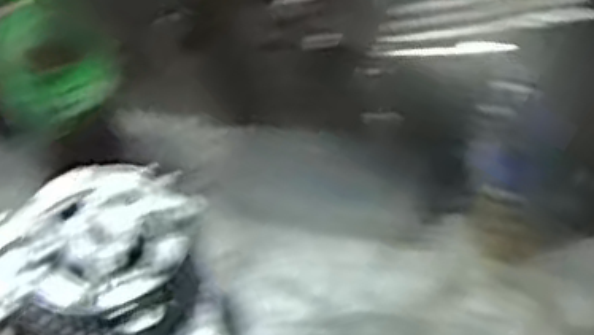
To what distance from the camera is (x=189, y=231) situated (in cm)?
71.5

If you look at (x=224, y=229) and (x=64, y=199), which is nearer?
(x=64, y=199)

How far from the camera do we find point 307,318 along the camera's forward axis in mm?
824

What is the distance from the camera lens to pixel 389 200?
0.839 m

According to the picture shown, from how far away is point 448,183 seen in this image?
833mm

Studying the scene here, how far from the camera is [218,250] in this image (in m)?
0.840

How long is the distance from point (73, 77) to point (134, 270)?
5.55 inches

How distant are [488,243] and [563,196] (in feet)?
0.248

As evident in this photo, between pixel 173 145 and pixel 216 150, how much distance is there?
3.8 cm

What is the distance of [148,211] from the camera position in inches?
27.53

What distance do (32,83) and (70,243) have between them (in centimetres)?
11.3

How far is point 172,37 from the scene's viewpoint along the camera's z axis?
30.39 inches

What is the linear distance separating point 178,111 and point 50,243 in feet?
0.754

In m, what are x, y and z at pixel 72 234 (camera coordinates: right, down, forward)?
(-0.154, 0.046, 0.699)

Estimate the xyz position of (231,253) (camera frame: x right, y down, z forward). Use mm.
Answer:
(-54, 70, 842)

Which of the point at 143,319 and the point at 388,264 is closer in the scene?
the point at 143,319

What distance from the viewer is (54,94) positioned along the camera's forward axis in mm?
702

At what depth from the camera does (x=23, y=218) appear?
725 millimetres

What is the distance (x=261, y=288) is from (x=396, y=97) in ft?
0.615

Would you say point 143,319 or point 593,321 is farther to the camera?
point 593,321

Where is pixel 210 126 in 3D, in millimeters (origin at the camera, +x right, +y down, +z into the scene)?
(-76, -36, 904)
